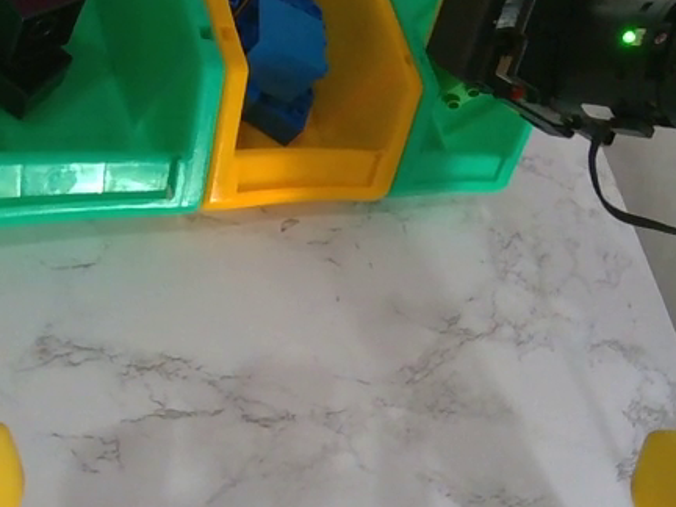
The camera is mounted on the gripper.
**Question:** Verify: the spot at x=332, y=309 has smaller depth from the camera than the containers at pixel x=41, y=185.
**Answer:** No.

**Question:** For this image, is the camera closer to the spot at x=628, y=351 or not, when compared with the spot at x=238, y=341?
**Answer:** No.

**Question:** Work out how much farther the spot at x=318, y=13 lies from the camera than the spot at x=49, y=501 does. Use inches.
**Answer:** 4.8 inches.

